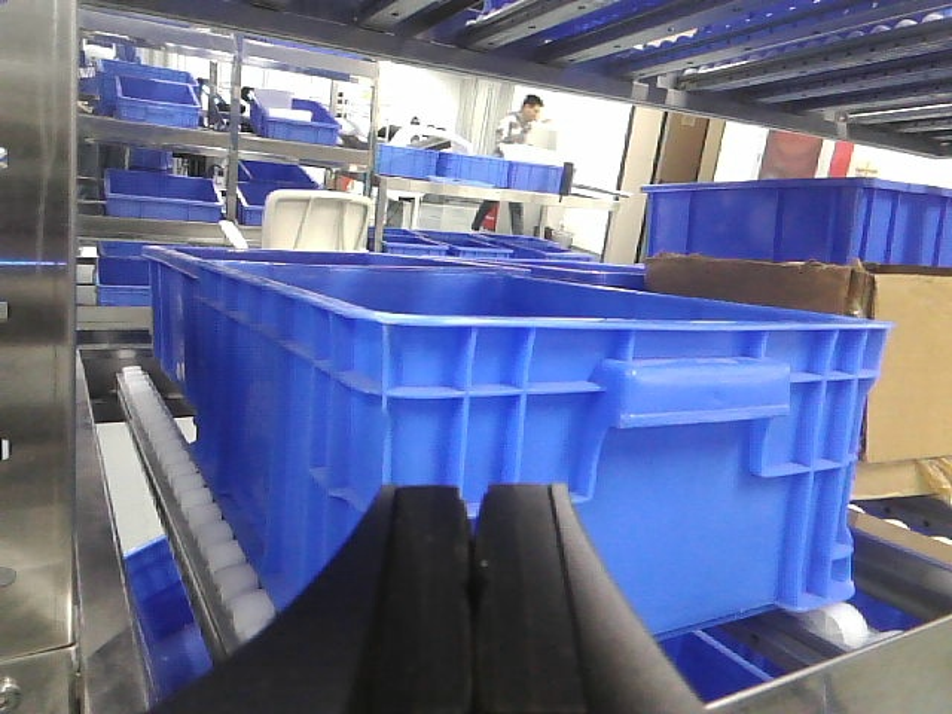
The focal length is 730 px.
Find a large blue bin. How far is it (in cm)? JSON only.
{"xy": [491, 402], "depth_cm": 29.4}
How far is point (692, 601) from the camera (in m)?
0.380
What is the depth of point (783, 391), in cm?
36.6
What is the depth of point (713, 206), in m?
1.347
